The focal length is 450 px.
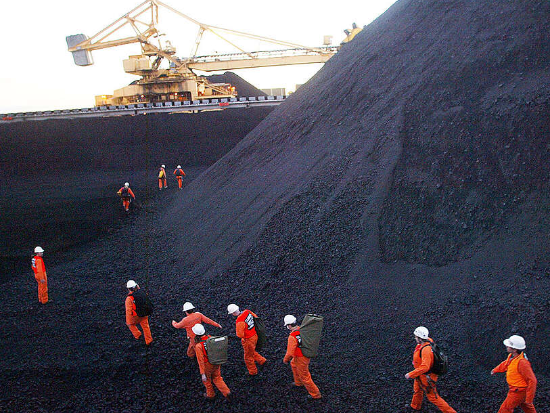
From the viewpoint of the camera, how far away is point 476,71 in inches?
390

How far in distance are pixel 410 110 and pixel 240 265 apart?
5.13 m

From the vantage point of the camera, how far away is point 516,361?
4.69 meters

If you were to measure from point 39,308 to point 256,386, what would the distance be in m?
5.65

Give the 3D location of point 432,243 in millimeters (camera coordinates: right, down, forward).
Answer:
(2808, 656, 7915)

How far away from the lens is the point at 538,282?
667 cm

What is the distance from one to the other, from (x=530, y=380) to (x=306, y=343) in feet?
8.45

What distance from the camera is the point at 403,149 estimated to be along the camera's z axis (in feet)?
30.9

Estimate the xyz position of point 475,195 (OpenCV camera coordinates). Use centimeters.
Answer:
(369, -21, 813)

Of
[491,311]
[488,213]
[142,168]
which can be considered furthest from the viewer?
[142,168]

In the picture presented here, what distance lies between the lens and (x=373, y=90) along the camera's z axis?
471 inches

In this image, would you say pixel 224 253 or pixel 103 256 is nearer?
pixel 224 253

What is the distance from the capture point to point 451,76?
1016cm

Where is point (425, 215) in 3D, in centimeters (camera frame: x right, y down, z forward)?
(280, 17, 831)

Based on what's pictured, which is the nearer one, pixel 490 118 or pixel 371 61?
pixel 490 118

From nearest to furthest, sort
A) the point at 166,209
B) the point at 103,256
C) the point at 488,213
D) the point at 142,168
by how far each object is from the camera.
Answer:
the point at 488,213
the point at 103,256
the point at 166,209
the point at 142,168

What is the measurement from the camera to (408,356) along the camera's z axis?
649cm

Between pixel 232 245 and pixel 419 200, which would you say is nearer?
pixel 419 200

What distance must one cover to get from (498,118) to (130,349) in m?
8.09

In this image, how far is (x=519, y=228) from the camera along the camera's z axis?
7.41m

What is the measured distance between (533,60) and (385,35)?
5.80 m

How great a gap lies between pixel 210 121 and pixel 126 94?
11.3 meters

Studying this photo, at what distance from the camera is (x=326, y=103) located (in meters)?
13.7
